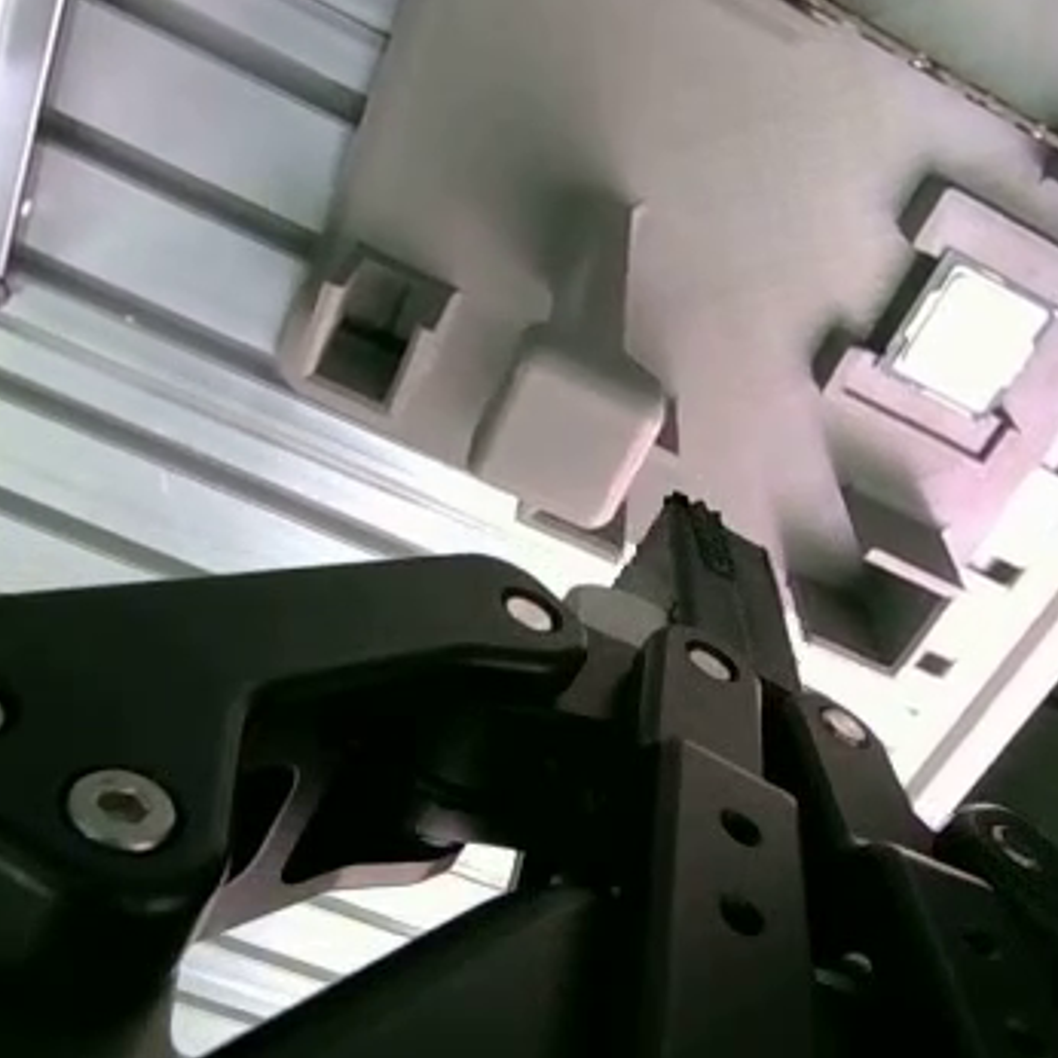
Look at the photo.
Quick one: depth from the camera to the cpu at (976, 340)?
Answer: Approximately 34 cm
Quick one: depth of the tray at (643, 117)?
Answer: Approximately 32 cm
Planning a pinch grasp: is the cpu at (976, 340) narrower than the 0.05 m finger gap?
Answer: Yes
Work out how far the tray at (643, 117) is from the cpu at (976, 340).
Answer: Approximately 11 cm
